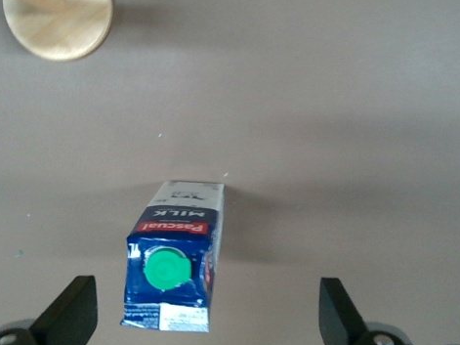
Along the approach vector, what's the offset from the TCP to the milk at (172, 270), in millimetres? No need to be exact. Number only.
128
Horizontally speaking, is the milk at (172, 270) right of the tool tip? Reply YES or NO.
NO
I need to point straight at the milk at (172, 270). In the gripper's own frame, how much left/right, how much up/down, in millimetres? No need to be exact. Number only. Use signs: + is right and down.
-36, 38
